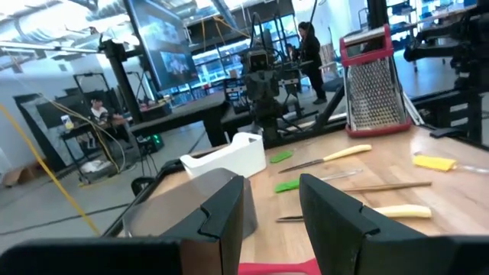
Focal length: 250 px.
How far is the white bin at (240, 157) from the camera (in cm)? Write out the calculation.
Physical size ≈ 18.6 cm
Edges: (190, 176), (262, 147)
Size in the image = √((262 − 190)² + (176 − 147)²) = 78 px
Distance = focal length × physical size ÷ size in the image = 250 × 18.6 ÷ 78 = 59.6 cm
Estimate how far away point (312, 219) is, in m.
0.090
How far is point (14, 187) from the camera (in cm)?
517.8
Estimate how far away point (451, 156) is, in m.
0.436
